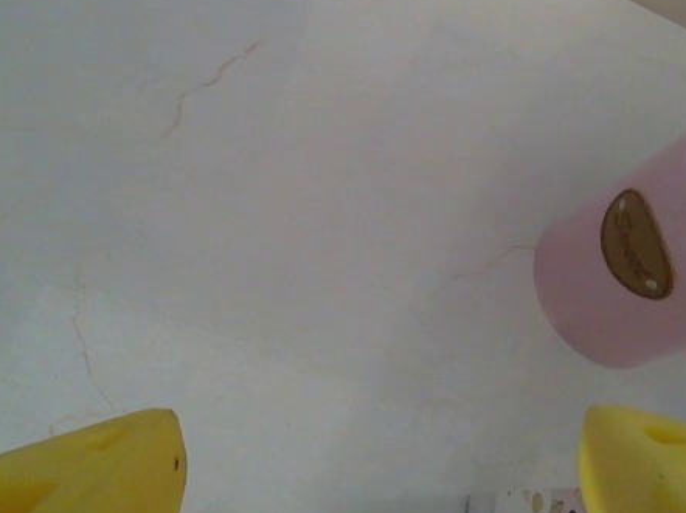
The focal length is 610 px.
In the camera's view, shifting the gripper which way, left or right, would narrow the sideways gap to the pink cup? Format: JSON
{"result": "right"}
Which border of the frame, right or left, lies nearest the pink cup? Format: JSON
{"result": "right"}
